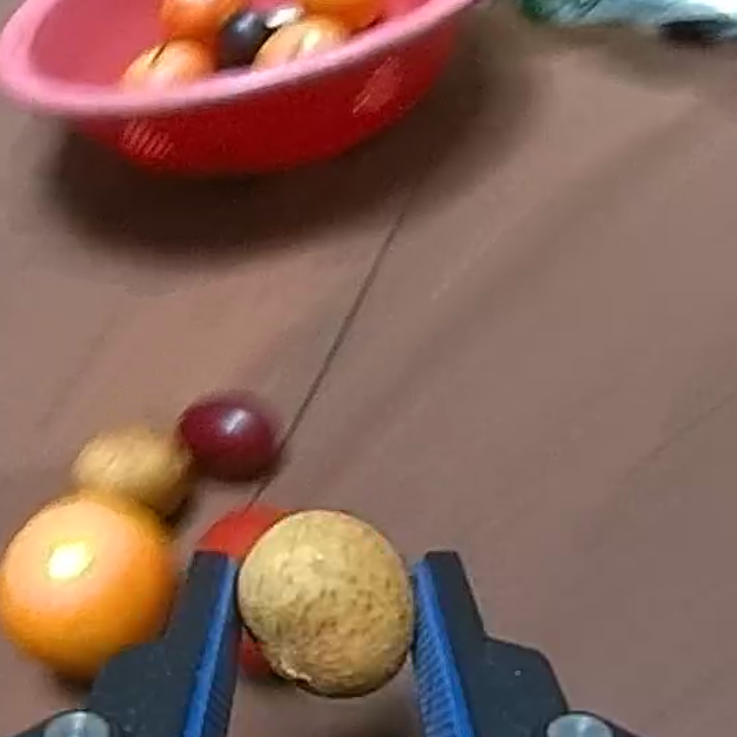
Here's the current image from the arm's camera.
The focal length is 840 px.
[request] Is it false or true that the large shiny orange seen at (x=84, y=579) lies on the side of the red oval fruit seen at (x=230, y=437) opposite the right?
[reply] true
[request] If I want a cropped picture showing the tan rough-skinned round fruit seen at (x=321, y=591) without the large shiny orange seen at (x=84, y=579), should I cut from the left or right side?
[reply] left
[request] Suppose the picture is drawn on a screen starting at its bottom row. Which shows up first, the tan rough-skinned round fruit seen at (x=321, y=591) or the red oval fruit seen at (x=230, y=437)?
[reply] the tan rough-skinned round fruit
